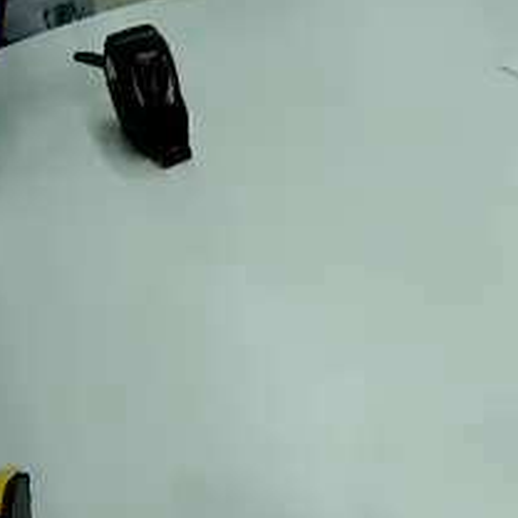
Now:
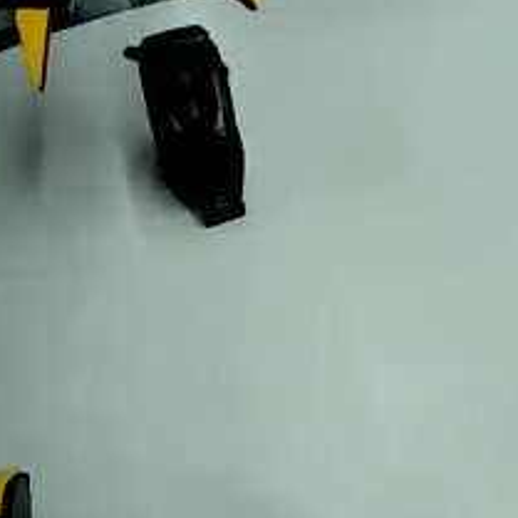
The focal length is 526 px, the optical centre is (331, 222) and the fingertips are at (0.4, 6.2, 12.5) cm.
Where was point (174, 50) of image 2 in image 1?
[130, 41]
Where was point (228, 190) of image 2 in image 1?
[179, 138]
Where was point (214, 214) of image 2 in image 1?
[170, 157]
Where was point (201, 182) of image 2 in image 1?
[158, 136]
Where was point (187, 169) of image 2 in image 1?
[146, 129]
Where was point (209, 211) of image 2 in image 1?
[166, 156]
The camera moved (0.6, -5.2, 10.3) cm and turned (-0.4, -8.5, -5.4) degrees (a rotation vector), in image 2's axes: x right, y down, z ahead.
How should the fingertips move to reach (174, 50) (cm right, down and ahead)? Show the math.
Same point in image 1: (130, 41)
Lens distortion: too large to triangulate
Depth ≈ 27.1 cm
Right of the camera ≈ -8.7 cm
Down from the camera ≈ -9.5 cm
Offset = (right, down, depth) − fingertips = (-8.7, -9.5, 27.1) − (0.4, 6.2, 12.5) = (-9.1, -15.7, 14.6) cm
Is that point where the fingertips would close? no
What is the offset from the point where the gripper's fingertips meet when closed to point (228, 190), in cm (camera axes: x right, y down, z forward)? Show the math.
Same point in image 1: (179, 138)
Lens distortion: too large to triangulate
Depth ≈ 28.0 cm
Right of the camera = (x − centre x) × depth / focal length = (228 − 331) × 28.0 / 526 = -5.5 cm
Down from the camera = (y − centre y) × depth / focal length = (190 − 222) × 28.0 / 526 = -1.7 cm
Offset = (right, down, depth) − fingertips = (-5.5, -1.7, 28.0) − (0.4, 6.2, 12.5) = (-5.9, -7.9, 15.5) cm
Is that point where the fingertips would close? no
